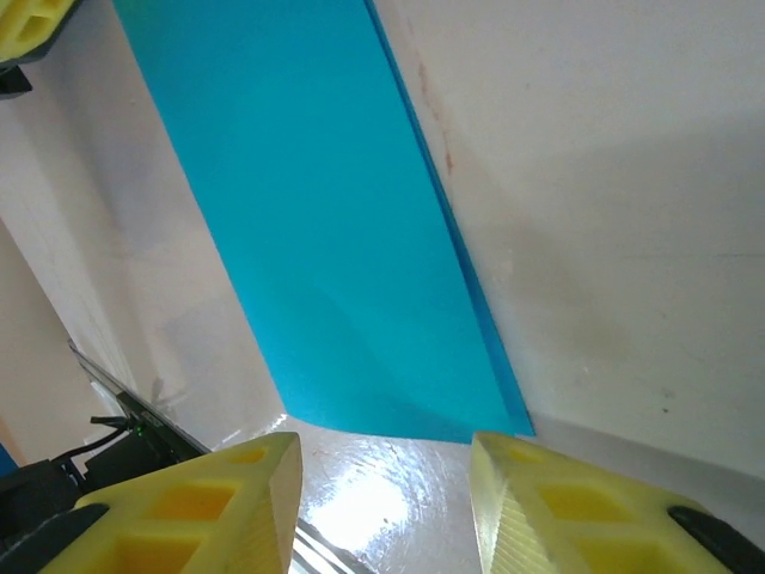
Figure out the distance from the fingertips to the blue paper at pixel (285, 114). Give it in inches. 3 inches
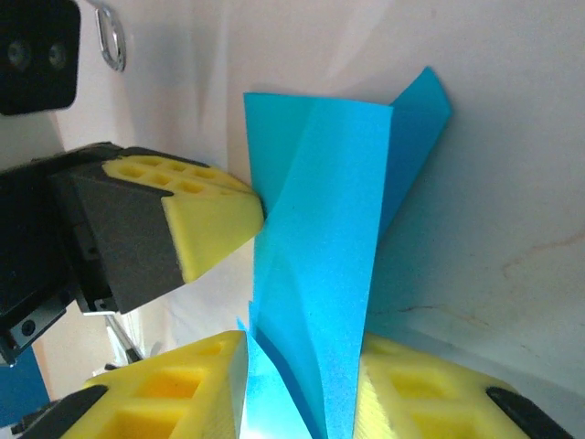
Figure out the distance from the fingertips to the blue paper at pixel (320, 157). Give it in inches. 2 inches
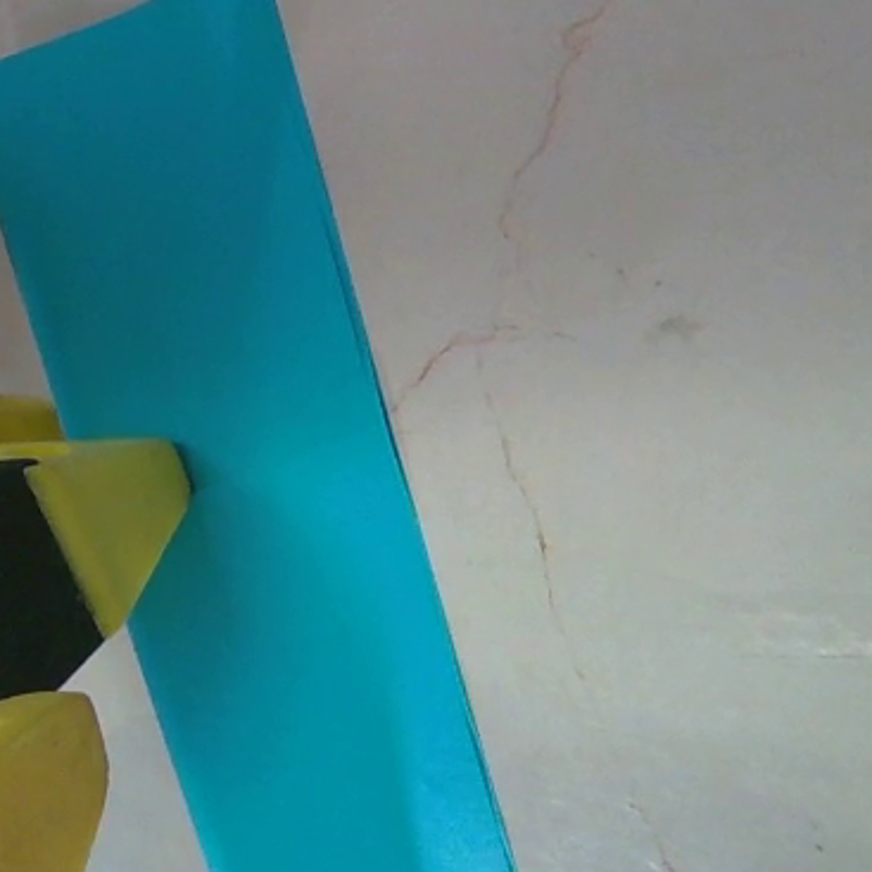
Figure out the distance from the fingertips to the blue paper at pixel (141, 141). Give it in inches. 6 inches
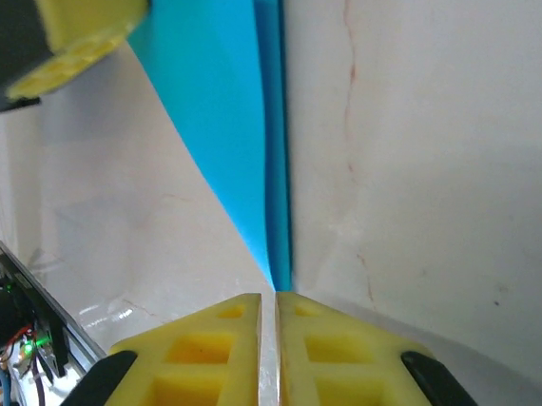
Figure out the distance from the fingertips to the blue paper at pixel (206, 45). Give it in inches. 3 inches
